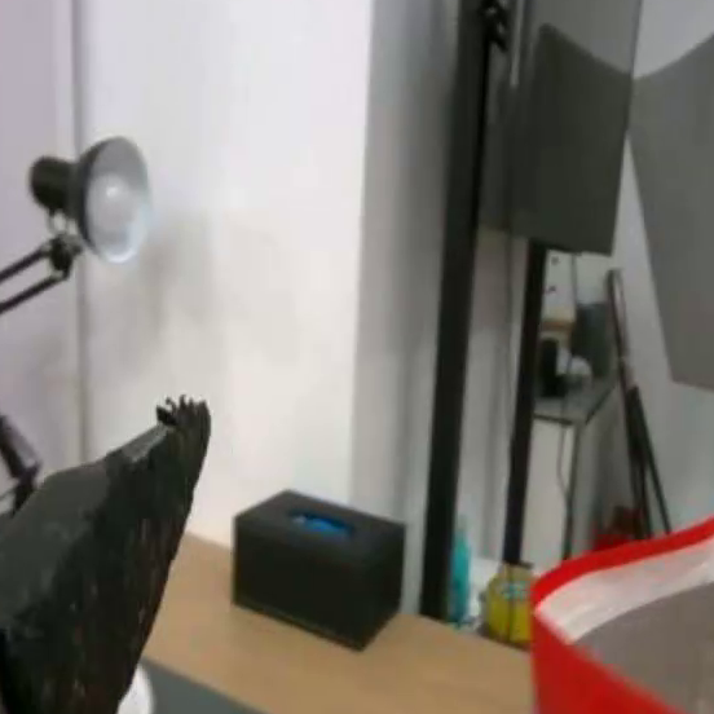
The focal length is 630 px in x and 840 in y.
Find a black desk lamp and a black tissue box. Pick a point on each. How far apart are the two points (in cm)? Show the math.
Black desk lamp: at (95, 197), depth: about 77.8 cm
Black tissue box: at (320, 565), depth: about 78.6 cm
Offset in the image plane: about 44.6 cm
Depth offset = 78.6 - 77.8 = 0.8 cm
Distance = sqrt(offset in the image plane^2 + depth offset^2) = sqrt(44.6^2 + 0.8^2) = 44.6 cm
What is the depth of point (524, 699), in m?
0.737
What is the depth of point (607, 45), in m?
1.238
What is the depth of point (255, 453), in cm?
96.1
